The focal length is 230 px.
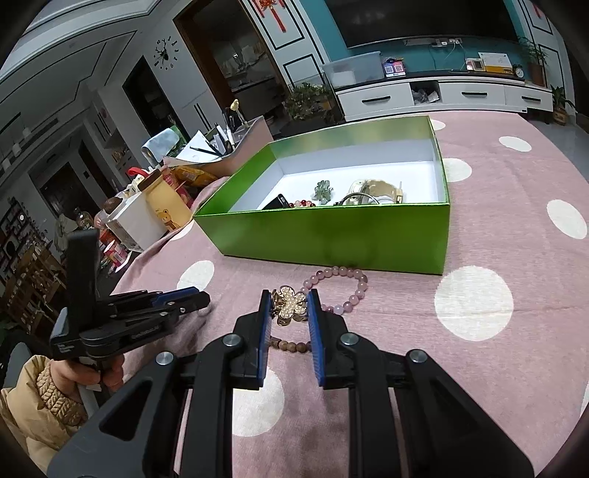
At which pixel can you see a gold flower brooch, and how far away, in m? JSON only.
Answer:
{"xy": [290, 304], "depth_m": 0.129}

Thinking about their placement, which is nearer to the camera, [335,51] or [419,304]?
[419,304]

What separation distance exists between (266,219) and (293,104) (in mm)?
1986

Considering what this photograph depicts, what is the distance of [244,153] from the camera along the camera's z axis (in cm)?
52.5

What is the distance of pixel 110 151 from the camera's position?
309.5 centimetres

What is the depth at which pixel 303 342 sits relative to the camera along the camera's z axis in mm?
168

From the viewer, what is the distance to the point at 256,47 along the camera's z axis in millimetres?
2873

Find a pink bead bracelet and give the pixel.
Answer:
(344, 291)

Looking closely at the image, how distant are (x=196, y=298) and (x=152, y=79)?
407.5cm

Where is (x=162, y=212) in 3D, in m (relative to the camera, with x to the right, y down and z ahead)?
(-0.278, -0.057, 0.429)

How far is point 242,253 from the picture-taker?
276 millimetres

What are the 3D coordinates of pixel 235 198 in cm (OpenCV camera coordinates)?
(-8.4, -6.1, 32.8)

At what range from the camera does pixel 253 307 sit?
220mm

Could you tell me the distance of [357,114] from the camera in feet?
5.222

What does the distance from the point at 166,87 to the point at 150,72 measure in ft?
1.634

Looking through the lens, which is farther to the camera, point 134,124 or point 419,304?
point 134,124

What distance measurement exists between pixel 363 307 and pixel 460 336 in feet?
0.277

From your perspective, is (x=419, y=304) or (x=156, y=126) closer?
(x=419, y=304)

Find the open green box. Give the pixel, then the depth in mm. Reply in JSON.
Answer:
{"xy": [331, 235], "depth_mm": 183}

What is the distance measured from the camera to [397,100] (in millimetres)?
1362
